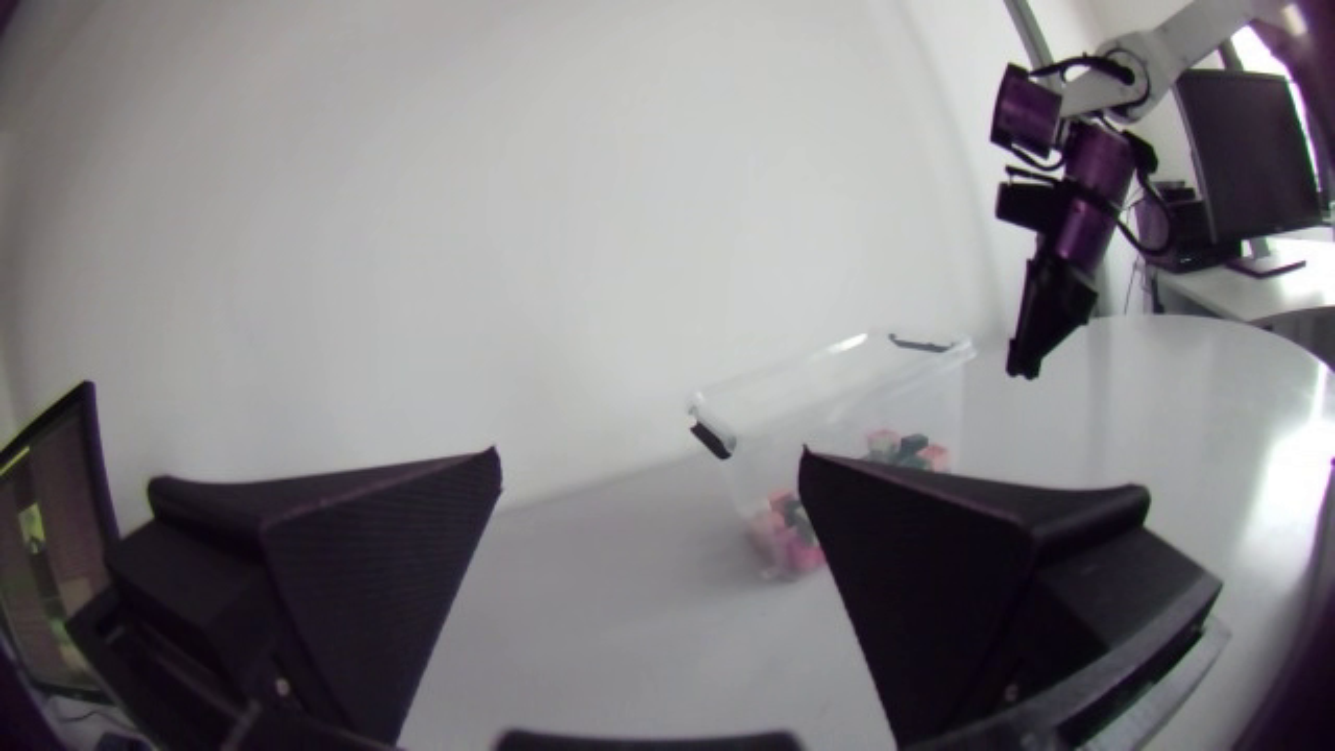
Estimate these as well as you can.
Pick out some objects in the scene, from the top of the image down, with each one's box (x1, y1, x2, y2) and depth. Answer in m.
1. clear plastic bin: [688, 330, 974, 578], 0.372 m
2. pink and green object: [868, 430, 901, 461], 0.397 m

